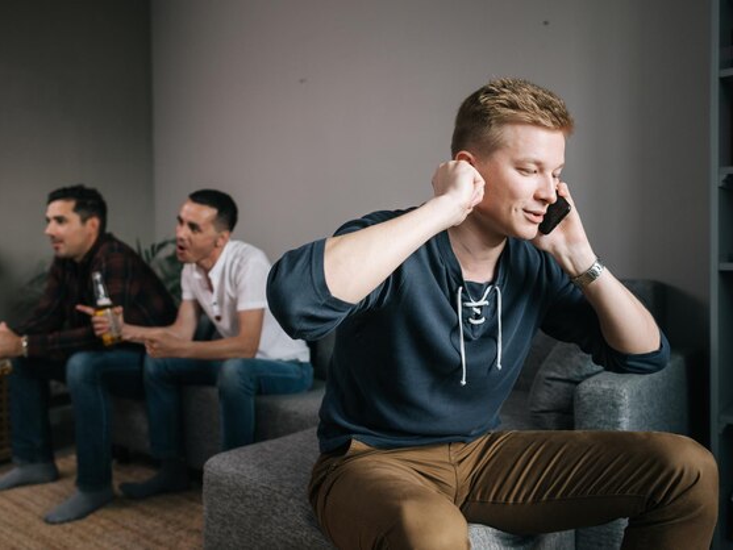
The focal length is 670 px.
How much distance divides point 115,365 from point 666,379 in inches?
70.8

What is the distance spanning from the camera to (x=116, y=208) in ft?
12.5

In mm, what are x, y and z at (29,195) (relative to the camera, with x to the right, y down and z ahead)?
(-1696, -401, 3381)

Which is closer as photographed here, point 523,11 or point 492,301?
point 492,301

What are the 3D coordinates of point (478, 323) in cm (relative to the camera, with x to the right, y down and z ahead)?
(20, 8, 118)

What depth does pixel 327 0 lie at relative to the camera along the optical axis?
3.19 meters

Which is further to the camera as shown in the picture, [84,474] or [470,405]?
[84,474]

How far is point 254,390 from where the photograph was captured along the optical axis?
87.7 inches

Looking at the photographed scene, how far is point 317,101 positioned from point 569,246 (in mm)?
2260

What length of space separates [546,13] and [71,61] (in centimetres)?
250

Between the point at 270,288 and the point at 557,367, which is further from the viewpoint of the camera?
the point at 557,367

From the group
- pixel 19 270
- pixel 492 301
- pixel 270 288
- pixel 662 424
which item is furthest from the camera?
pixel 19 270

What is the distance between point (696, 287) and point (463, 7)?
1396 mm

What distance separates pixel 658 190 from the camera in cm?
225

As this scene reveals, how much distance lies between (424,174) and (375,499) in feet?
6.52

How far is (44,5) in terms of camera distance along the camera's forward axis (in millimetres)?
3451

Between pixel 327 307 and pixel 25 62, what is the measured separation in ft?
10.2

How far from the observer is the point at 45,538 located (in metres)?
2.02

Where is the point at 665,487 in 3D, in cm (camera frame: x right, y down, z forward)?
(48, 34, 108)

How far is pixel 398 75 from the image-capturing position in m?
2.91

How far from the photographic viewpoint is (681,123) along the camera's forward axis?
2.19 metres

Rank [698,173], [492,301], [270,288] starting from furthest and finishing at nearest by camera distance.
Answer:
[698,173] > [492,301] > [270,288]

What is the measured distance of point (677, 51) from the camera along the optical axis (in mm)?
2188
